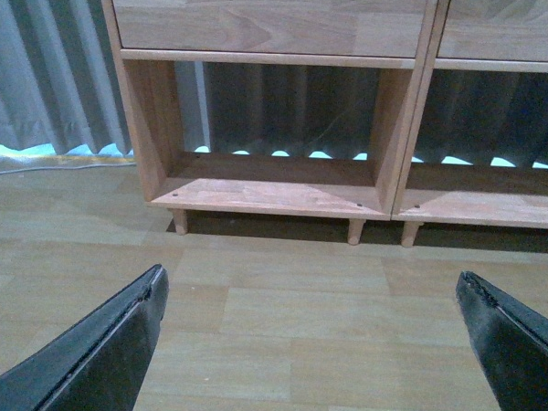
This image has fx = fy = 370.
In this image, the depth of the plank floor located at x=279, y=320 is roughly 740 mm.
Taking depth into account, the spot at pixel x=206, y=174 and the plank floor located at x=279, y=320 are 475 mm apart.
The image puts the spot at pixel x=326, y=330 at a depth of 722 mm.
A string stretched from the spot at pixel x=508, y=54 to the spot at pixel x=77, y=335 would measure 788 mm.
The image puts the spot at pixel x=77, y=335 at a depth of 72 mm.
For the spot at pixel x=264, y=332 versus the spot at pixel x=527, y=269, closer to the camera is the spot at pixel x=264, y=332.
